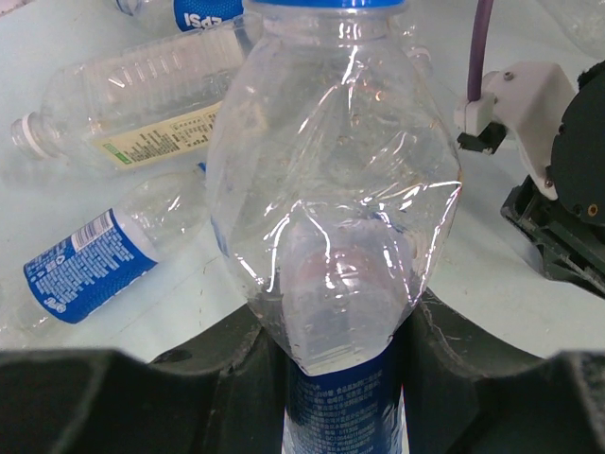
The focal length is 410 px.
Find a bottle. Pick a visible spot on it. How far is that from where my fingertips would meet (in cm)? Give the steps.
Where the fingertips would meet: at (348, 276), depth ≈ 14.9 cm
Bottle: at (42, 300), depth ≈ 29.4 cm
Ahead = object depth - fingertip depth = 29.4 - 14.9 = 14.5 cm
Right of the fingertips ≈ -22.6 cm
Down from the fingertips ≈ 3.5 cm
Total distance = sqrt(ahead^2 + right^2 + down^2) = sqrt(14.5^2 + (-22.6)^2 + 3.5^2) = 27.1 cm
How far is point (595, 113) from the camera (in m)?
0.156
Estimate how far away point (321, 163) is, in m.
0.083
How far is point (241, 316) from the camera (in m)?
0.101
